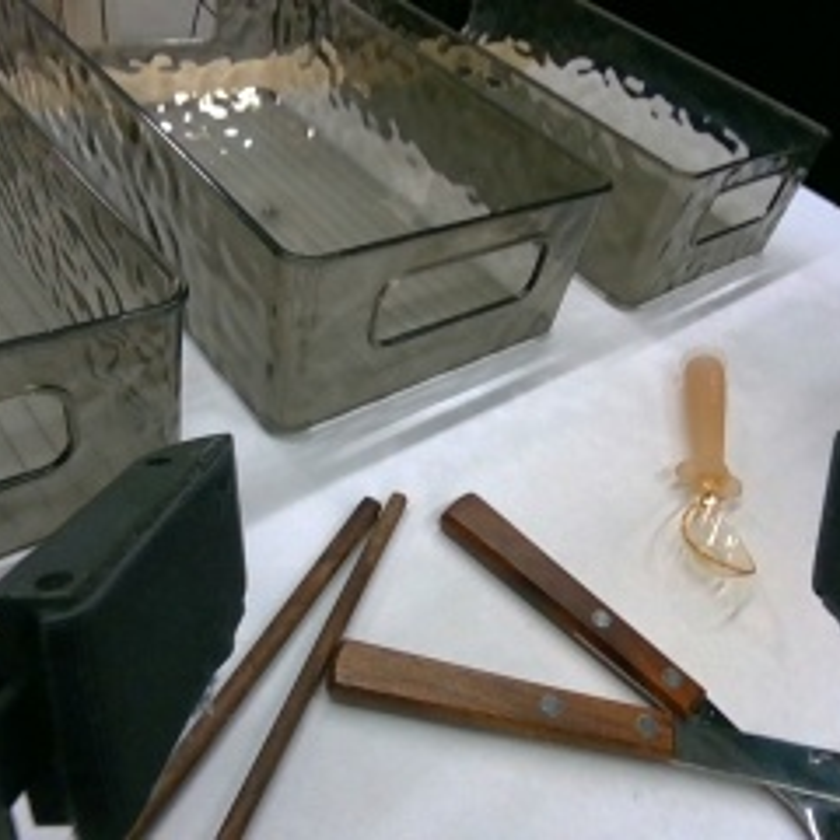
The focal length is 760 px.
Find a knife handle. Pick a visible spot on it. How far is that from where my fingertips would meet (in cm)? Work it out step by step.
Where the fingertips would meet: pixel (541, 464), depth ≈ 11.2 cm
Knife handle: pixel (474, 526), depth ≈ 24.7 cm
Ahead = object depth - fingertip depth = 24.7 - 11.2 = 13.5 cm
Right of the fingertips ≈ -0.9 cm
Down from the fingertips ≈ 2.8 cm
Total distance = √(ahead² + right² + down²) = √(13.5² + (-0.9)² + 2.8²) = 13.8 cm
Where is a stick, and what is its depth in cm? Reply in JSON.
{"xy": [253, 789], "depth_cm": 18.3}
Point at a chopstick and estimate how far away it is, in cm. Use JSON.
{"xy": [288, 614], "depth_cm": 21.6}
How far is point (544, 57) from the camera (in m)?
0.532
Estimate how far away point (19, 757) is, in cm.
6.2
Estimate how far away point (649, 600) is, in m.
0.255
